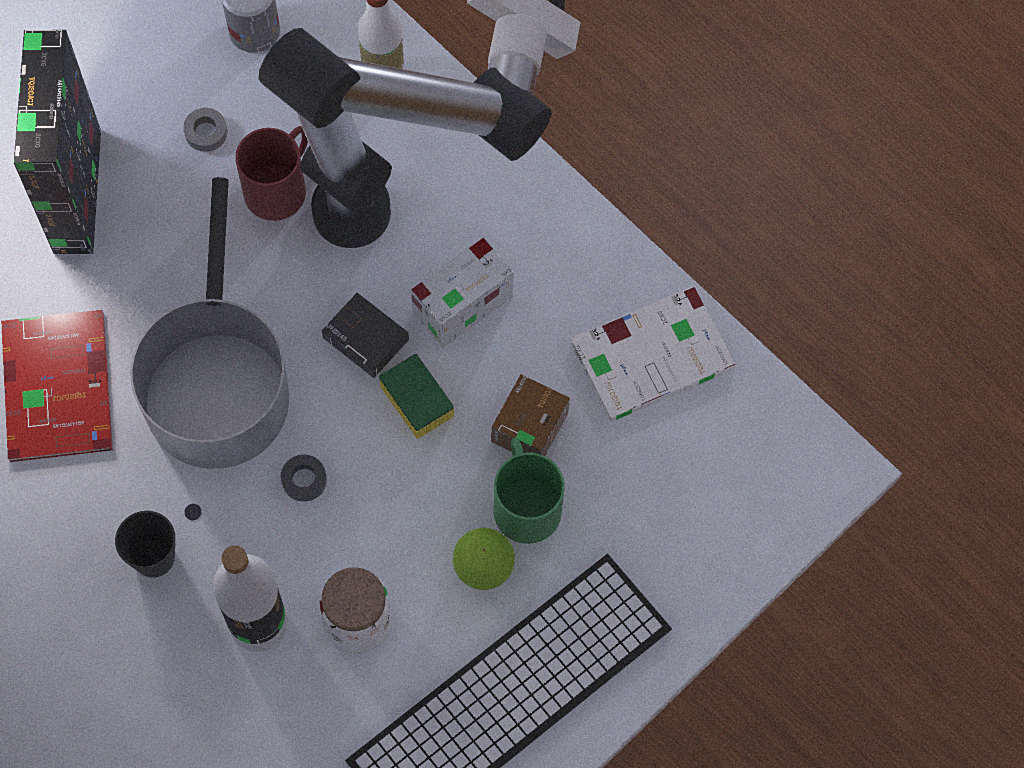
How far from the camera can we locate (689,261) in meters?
4.00

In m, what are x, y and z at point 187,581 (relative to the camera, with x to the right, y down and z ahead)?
(-0.424, 0.258, 2.868)

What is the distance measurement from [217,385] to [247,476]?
136mm

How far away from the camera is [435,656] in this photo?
9.308ft

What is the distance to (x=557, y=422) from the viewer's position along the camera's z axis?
2.90 meters

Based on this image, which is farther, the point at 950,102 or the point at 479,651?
the point at 950,102

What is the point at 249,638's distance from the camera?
9.095ft

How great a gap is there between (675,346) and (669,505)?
0.22 m

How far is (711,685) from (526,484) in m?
0.94

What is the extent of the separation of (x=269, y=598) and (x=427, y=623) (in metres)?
0.27

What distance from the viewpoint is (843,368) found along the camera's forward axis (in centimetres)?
392.8

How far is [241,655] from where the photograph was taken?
2.83 m

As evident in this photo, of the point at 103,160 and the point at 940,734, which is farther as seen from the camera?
the point at 940,734

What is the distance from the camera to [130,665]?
2.83 metres

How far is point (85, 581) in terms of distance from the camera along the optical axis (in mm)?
2866

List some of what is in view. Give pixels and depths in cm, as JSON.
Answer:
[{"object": "book", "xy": [56, 386], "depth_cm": 294.9}, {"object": "keyboard", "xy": [524, 678], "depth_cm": 281.1}]

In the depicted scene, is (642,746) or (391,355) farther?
(642,746)

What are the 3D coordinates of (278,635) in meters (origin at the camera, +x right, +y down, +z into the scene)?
(-0.300, 0.323, 2.814)
